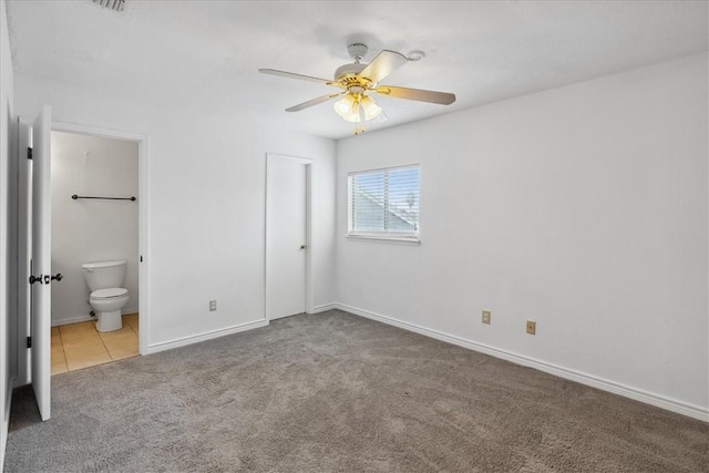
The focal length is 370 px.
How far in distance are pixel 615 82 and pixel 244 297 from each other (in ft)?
12.6

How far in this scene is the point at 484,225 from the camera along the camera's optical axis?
3428 millimetres

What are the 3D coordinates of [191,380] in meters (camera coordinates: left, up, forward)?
(1.27, -1.12, 2.85)

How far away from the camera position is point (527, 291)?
3.16 metres

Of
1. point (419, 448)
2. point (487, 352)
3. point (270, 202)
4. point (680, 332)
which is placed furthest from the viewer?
point (270, 202)

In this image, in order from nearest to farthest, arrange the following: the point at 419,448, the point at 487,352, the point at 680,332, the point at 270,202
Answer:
the point at 419,448, the point at 680,332, the point at 487,352, the point at 270,202

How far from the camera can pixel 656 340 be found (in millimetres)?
2527

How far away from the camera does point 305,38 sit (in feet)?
7.11

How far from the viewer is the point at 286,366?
123 inches

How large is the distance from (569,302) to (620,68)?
174cm

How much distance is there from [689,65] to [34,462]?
4433 mm

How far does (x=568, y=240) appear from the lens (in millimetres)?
2904

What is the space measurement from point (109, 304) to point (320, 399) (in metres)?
2.84

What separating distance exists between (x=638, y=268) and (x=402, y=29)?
2276 millimetres

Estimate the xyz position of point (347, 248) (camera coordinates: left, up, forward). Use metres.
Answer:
(0.09, -0.16, 4.82)

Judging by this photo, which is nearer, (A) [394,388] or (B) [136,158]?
(A) [394,388]

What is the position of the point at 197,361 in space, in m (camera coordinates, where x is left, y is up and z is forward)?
(1.37, -1.10, 3.22)

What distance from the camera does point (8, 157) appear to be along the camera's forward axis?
7.67 feet

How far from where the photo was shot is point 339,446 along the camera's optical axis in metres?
2.04

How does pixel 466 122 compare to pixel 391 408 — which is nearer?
pixel 391 408

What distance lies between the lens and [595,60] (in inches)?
95.7

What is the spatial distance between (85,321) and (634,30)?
578 cm

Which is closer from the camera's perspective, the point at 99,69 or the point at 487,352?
the point at 99,69
